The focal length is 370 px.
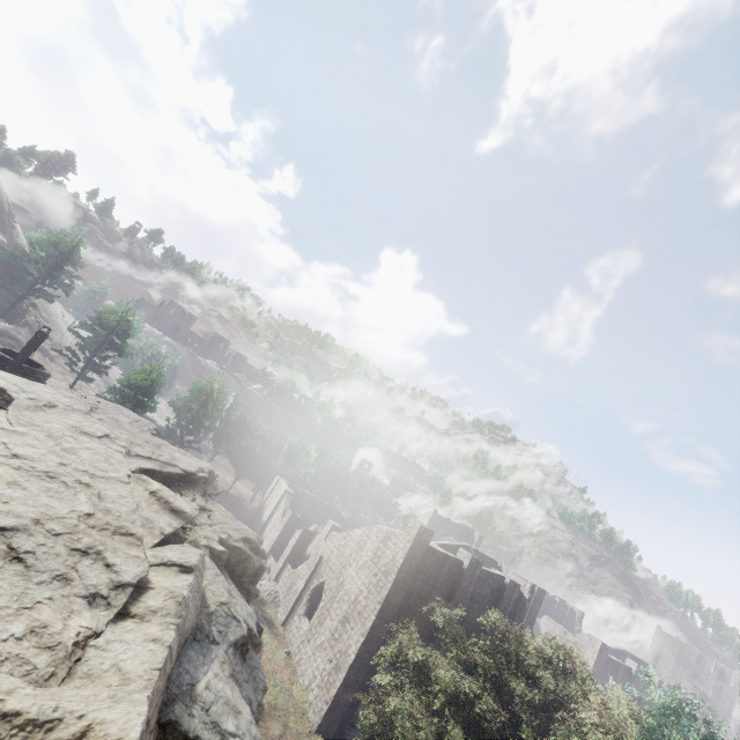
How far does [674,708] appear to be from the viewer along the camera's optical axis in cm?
2172

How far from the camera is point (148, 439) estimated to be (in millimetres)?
12492

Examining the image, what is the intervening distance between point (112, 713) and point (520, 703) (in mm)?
16787

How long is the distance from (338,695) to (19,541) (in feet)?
77.6

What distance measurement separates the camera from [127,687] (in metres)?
3.71

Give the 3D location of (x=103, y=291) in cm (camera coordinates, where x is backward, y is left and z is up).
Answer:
(-7312, 5267, 1542)

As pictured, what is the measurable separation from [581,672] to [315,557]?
2002 cm

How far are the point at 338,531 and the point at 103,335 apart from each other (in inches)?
1222

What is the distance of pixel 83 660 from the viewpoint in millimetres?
4113

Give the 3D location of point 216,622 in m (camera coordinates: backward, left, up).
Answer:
(-7.31, 3.03, -4.99)

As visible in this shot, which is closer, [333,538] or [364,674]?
[364,674]

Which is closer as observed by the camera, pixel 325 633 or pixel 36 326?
pixel 325 633

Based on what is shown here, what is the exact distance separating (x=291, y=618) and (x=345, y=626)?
7.41 metres

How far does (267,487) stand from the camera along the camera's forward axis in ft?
181

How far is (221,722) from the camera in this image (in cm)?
518

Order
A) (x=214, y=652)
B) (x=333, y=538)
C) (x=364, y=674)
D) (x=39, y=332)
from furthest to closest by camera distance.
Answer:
(x=333, y=538), (x=364, y=674), (x=39, y=332), (x=214, y=652)

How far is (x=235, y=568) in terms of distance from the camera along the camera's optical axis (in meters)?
11.2

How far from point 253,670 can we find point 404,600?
1813 centimetres

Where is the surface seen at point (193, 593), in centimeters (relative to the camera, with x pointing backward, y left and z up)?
(-636, 303, -385)

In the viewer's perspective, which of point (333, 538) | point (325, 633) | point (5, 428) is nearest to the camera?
point (5, 428)

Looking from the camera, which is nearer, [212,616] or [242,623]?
[212,616]

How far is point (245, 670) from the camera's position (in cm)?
764

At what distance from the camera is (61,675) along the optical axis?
382cm
